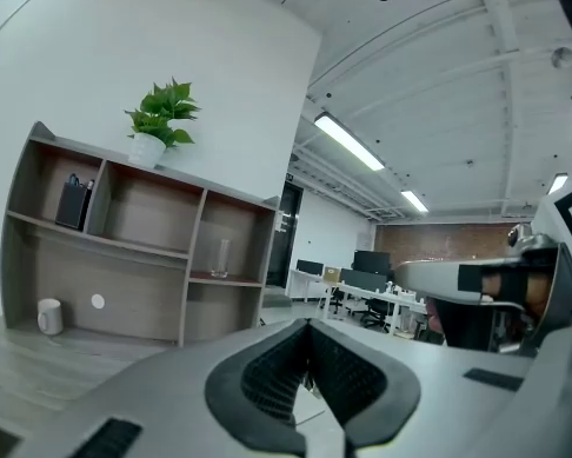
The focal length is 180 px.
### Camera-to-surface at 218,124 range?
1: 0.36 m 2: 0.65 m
2

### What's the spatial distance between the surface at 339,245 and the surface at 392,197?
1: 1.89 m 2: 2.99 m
1

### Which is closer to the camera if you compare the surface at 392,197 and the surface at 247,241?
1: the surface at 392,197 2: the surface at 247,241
2

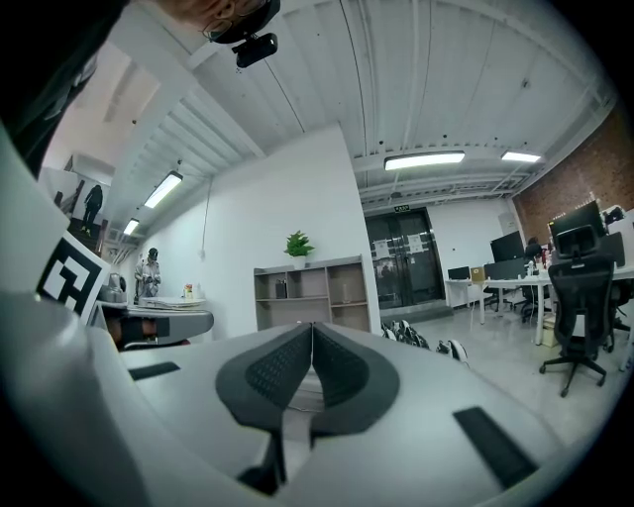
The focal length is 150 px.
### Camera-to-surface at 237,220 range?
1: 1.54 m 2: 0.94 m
1

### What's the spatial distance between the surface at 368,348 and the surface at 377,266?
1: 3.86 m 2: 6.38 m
1

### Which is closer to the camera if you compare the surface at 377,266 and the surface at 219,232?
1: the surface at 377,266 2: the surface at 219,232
2

